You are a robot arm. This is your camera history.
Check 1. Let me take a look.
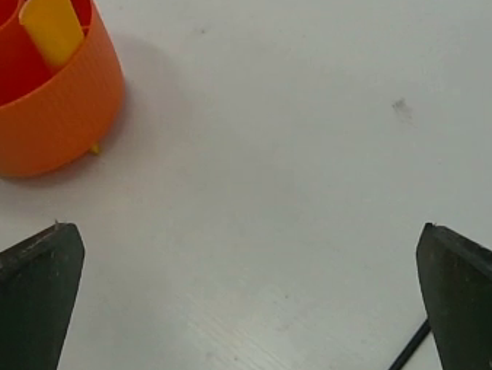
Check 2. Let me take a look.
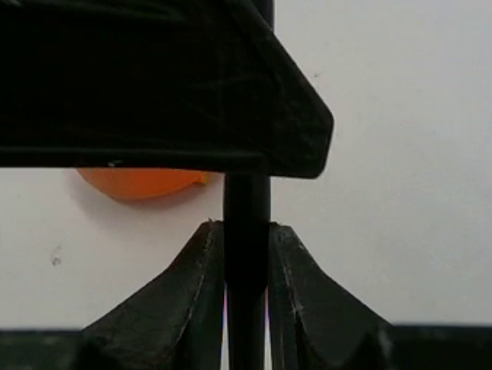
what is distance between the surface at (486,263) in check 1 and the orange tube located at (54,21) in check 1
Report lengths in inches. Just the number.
12.8
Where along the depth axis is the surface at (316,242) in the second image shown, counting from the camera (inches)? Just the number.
16.3
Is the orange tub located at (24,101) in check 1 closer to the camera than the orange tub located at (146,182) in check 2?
Yep.
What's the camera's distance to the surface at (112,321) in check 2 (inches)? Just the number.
3.4
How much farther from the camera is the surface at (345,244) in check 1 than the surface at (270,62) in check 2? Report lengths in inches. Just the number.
11.2
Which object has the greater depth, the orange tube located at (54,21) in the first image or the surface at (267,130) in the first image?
surface at (267,130) in the first image
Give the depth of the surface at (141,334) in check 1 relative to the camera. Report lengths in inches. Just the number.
14.5
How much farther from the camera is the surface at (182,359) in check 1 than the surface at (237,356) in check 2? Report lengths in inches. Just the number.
8.1
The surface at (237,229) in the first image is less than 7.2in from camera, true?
Nope.
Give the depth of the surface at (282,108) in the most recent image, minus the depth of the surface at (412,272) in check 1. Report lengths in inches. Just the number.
-10.4
